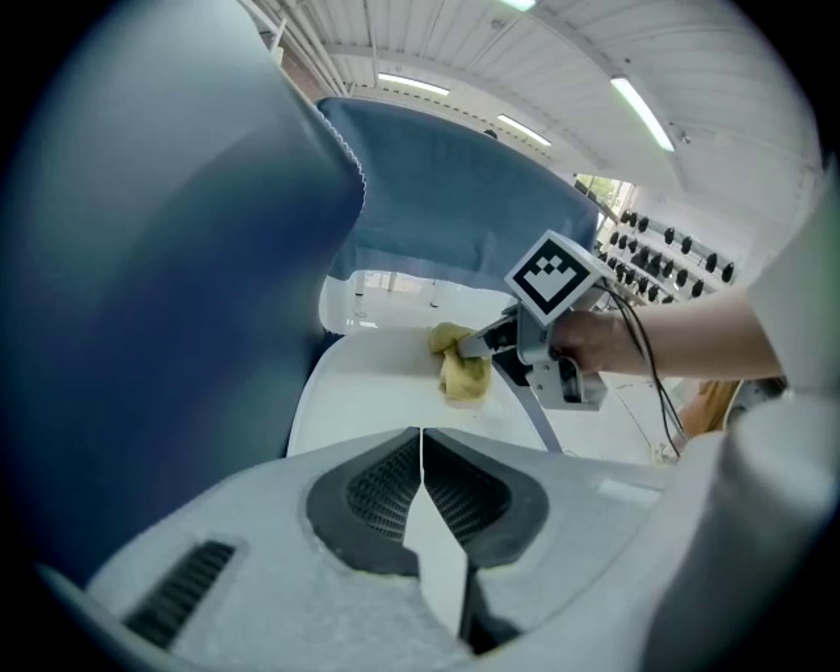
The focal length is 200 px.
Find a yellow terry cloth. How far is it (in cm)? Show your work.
Location: (465, 378)
Opposite edges: (450, 323), (473, 400)
Apparent span = √((473 − 450)² + (400 − 323)²) = 80 px
Physical span ≈ 11.3 cm
Depth = focal length × physical span ÷ apparent span = 200 × 11.3 ÷ 80 = 28.2 cm
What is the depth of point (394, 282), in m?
1.440
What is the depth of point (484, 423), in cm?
23.9
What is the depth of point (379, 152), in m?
0.249
